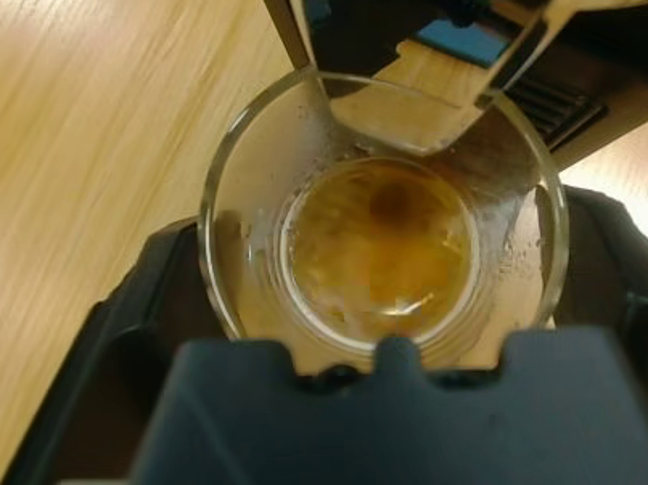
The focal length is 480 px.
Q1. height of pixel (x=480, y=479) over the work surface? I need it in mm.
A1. It's 153 millimetres up.

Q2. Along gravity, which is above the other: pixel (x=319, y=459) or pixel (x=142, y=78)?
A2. It's pixel (x=319, y=459).

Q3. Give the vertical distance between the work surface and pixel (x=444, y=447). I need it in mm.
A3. Its height is 151 millimetres.

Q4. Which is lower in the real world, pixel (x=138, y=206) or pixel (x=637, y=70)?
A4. It's pixel (x=138, y=206).

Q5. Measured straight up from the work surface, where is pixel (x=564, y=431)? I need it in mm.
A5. Its height is 151 millimetres.

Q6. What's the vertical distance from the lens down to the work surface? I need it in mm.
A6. The camera is at 199 millimetres.

